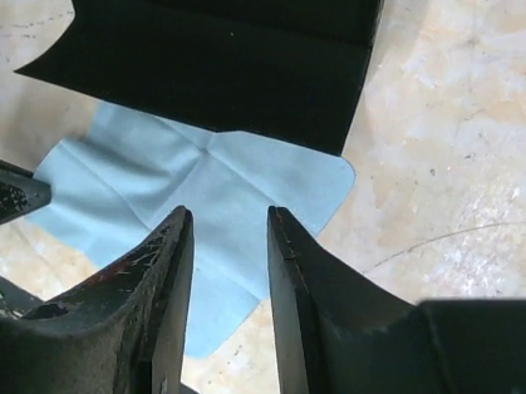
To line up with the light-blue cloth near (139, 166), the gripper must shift left.
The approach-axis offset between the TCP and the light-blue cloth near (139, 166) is 3 in.
